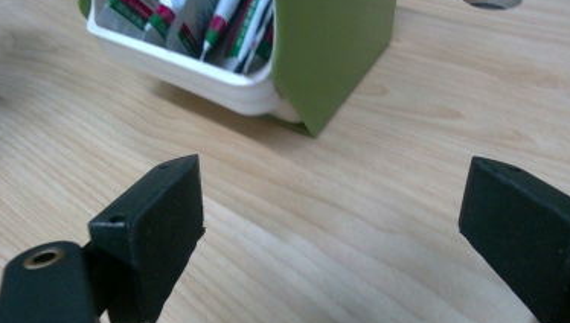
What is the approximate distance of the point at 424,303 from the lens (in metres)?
0.135

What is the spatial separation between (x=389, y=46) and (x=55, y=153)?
0.248 meters

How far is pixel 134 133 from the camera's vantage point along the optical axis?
8.79 inches

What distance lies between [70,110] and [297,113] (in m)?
0.181

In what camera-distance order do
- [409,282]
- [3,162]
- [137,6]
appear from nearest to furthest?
[409,282], [137,6], [3,162]

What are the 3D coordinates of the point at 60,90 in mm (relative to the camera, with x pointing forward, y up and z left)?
(265, 56, 176)

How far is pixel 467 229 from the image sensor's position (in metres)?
0.091

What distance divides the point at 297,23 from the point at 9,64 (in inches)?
11.79

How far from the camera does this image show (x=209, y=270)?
15.7 centimetres

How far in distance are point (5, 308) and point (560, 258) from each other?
0.095 m

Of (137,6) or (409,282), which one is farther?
(137,6)

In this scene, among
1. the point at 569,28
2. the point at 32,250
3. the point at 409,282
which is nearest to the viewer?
the point at 32,250

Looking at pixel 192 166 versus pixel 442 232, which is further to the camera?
pixel 442 232

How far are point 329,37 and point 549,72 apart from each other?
0.164 meters

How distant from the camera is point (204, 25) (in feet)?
0.587

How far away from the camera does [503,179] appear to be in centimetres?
7.7

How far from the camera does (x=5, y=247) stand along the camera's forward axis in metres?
0.178

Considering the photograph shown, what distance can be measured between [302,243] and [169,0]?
0.145 meters

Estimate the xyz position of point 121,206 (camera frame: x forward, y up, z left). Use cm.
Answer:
(6.8, -0.9, 3.3)

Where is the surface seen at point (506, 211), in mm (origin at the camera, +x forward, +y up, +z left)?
(76, -12, -52)

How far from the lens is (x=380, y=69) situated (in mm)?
238

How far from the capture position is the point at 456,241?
0.493 feet
